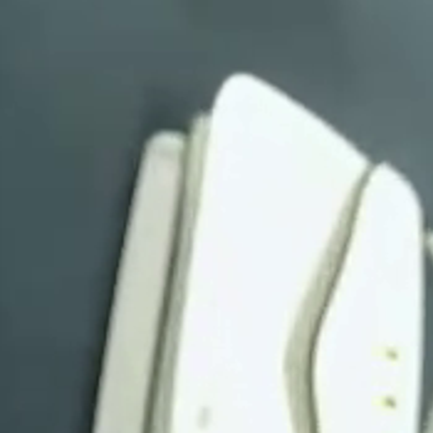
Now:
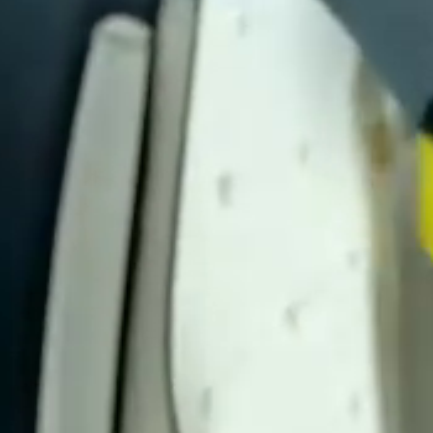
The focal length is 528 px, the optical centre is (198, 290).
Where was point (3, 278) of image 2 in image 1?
[86, 319]
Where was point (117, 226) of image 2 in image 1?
[166, 285]
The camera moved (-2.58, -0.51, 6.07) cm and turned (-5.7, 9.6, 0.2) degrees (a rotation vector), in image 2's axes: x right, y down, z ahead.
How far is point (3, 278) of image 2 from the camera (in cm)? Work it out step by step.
Same point in image 1: (86, 319)
Lens distortion: too large to triangulate
Depth ≈ 13.8 cm
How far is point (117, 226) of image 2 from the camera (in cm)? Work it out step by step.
Same point in image 1: (166, 285)
Lens distortion: small
Without the rotation = (166, 285) rotated by (5.7, -9.6, -0.2) degrees = (75, 232)
Disparity in x = 75 − 117 = -42 px
Pixels from centre = 75 − 198 = -123 px
Depth = (focal length × move right − pixels from centre × move ahead) ÷ disparity = (528 × (-2.58) − (-123) × 6.07) ÷ (-42) = (-1362.24 − (-746.61)) ÷ (-42) = -615.63 ÷ (-42) = 14.7 cm
